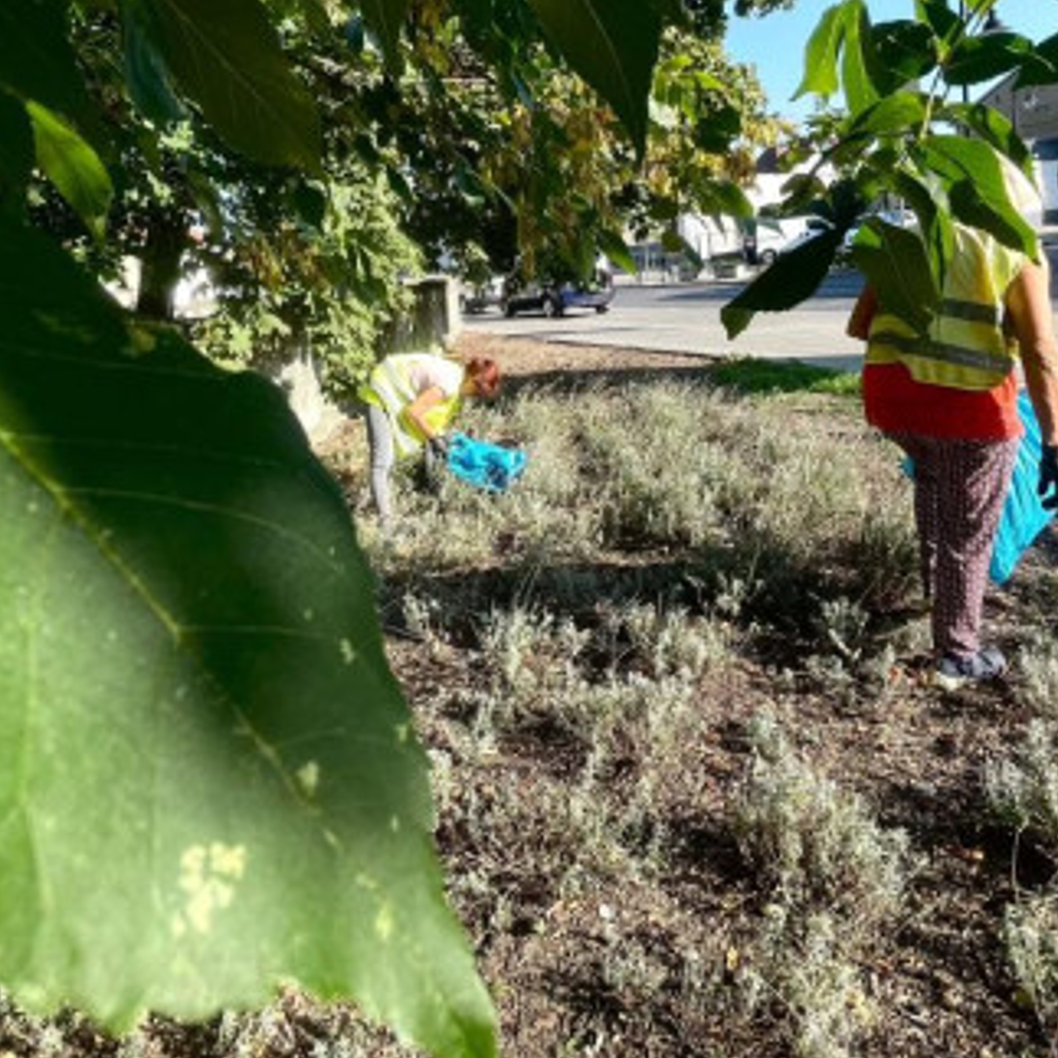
Question: In the real world, how wide is the yellow reflective safety vest near column 958, row 319 (metres)? Number only.
Answer: 0.48

Question: Pick the nearer of the blue plastic bag near column 1017, row 499 and the yellow reflective safety vest near column 958, row 319.
Answer: yellow reflective safety vest

